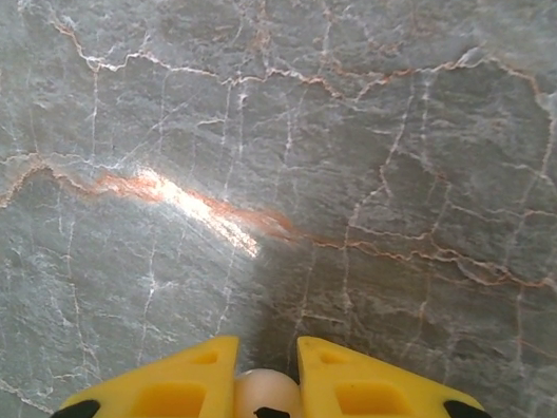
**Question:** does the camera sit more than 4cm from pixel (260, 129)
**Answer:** Yes

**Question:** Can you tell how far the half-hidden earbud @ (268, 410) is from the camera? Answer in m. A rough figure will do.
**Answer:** ~0.09m

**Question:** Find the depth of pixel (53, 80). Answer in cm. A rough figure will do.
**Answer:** ~10cm

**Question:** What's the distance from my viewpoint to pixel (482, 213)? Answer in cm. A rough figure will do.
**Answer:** ~8cm

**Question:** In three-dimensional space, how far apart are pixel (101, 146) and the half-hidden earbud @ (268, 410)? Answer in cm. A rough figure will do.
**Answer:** ~7cm

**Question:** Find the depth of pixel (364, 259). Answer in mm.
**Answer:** ~87mm

